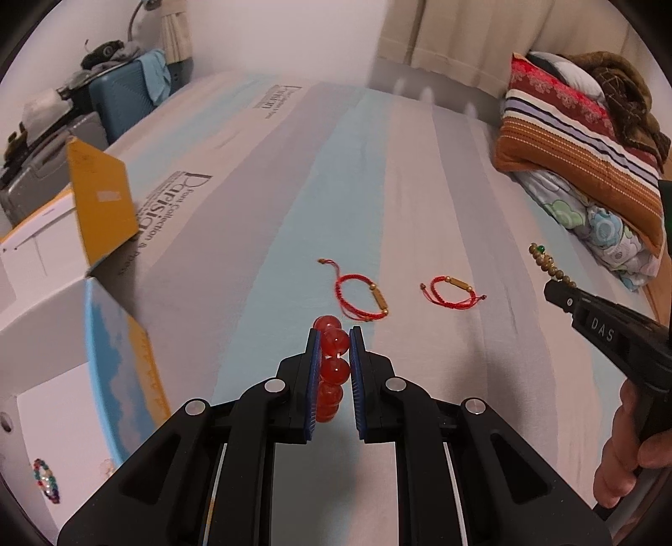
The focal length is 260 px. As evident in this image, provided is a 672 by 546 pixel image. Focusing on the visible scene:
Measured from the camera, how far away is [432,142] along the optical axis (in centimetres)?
62.9

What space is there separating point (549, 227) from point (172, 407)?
0.864 m

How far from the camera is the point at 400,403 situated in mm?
69

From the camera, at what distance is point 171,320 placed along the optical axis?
25.6 cm

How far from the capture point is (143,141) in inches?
19.77

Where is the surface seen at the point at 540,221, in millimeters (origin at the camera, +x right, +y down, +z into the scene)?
(553, -149, 519)

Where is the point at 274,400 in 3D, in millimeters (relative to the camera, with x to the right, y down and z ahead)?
(-18, 37, 70)

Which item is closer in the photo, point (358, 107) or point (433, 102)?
point (358, 107)

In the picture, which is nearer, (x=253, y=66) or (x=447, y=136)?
(x=447, y=136)

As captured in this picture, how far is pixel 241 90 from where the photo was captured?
2.285ft

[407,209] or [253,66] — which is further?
[253,66]

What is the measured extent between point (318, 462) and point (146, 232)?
396mm

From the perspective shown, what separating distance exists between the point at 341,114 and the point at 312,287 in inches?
23.63

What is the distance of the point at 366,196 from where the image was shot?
1.438ft

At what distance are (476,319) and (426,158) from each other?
44.3 centimetres

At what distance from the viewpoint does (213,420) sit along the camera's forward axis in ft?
0.213

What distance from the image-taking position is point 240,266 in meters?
0.317
